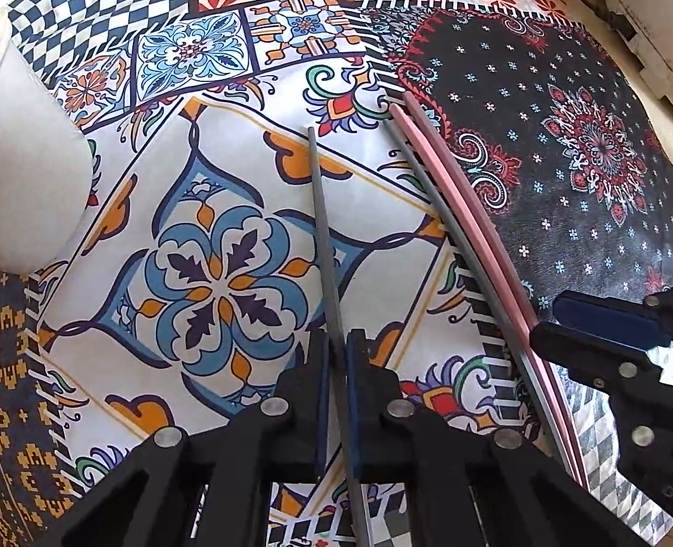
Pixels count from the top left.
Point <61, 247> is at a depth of 12.2 cm.
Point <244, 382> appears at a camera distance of 12.4 cm.
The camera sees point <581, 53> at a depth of 19.1 cm.
